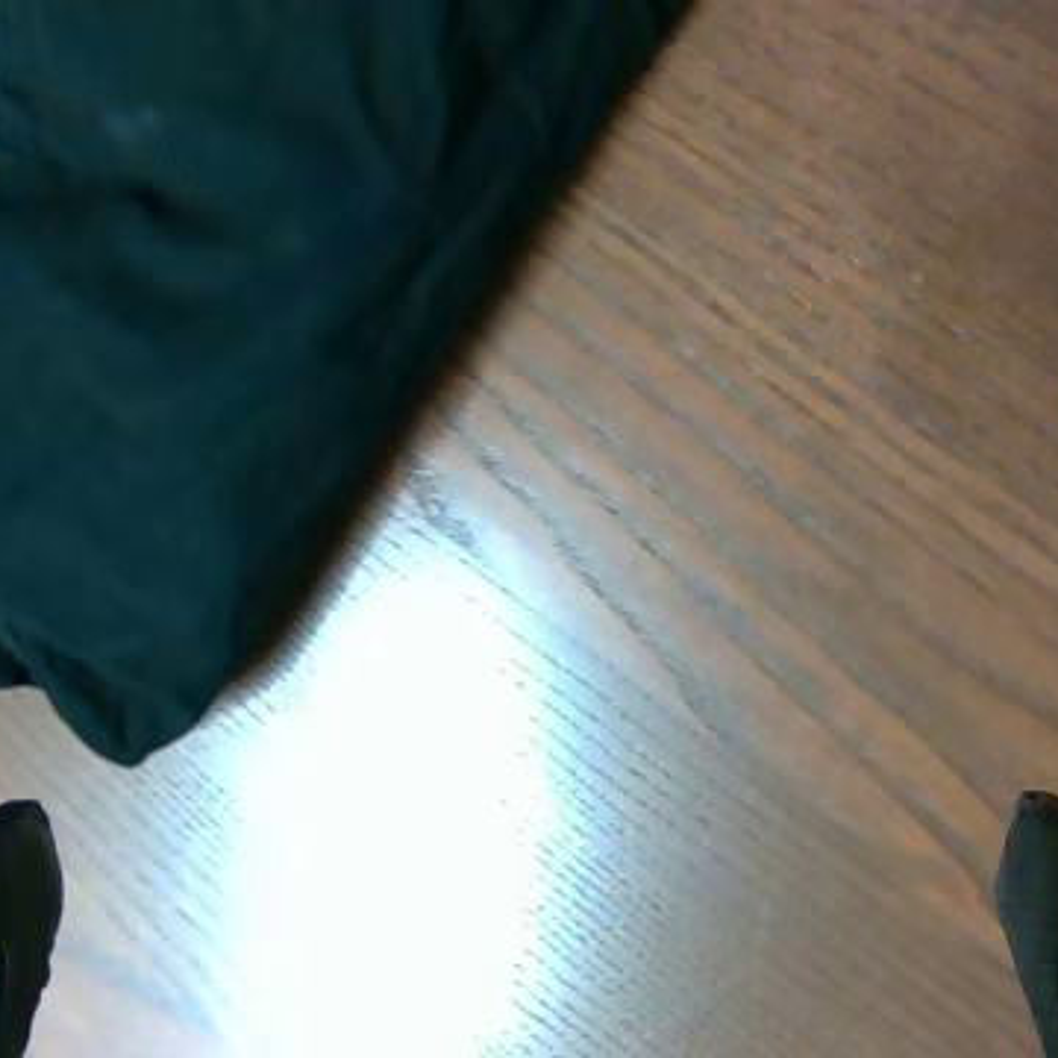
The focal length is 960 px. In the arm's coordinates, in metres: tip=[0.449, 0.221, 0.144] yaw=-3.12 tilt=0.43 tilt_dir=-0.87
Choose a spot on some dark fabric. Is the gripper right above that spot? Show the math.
Dark fabric: at (36, 318)
Going straight down, the gripper lands at: (691, 608)
Offset right in the picture ≈ -0.156 m
Offset up in the picture ≈ 0.071 m
Picture right, in the arm's axes = (cos(yaw), sin(yaw)) = (cos(-3.12), sin(-3.12)) = (-1.000, -0.022)
Picture up, in the arm's axes = (-sin(yaw), cos(yaw)) = (0.022, -1.000)
Move = offset right * picture right + offset up * picture up = -0.156 * (-1.000, -0.022) + 0.071 * (0.022, -1.000) = (0.158, -0.068) m
Goal = tip + move = (0.449, 0.221) + (0.158, -0.068) = (0.607, 0.153) m
Distance to move = sqrt(0.158^2 + (-0.068)^2) = 0.172 m
Lined up (within 0.02 m)? 0.172 >= 0.02, so no
